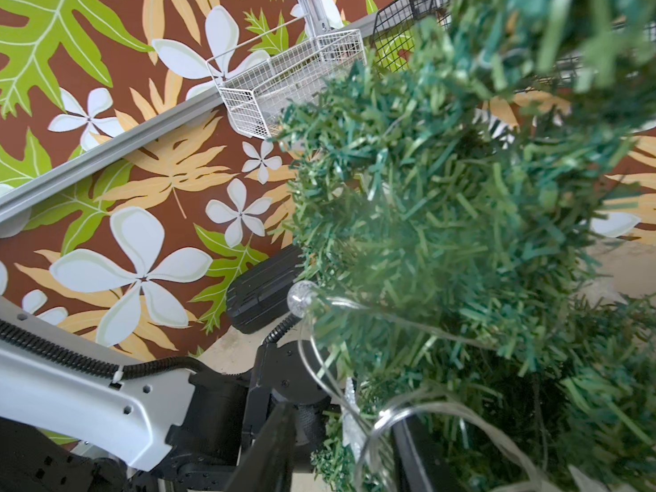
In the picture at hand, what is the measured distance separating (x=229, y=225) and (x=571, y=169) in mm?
688

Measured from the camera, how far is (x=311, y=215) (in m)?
0.126

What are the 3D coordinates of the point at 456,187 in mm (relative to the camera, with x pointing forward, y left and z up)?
(96, -42, 18)

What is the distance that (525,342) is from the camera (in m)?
0.108

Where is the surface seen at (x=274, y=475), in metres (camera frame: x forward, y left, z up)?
(0.072, 0.012, -0.051)

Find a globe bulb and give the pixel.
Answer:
(302, 295)

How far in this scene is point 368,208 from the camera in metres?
0.117

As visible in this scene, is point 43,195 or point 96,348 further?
point 43,195

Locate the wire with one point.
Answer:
[399,415]

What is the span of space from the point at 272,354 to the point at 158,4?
0.611m

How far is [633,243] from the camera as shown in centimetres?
43.7

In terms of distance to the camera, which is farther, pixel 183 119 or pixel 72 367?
pixel 183 119

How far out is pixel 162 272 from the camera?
0.648 meters

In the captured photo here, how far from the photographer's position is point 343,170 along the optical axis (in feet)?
0.350

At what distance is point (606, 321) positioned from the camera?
135 millimetres

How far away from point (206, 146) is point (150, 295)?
0.312 meters

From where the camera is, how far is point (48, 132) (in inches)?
19.72

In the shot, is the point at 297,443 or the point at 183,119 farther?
the point at 183,119

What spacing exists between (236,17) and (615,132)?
28.29 inches
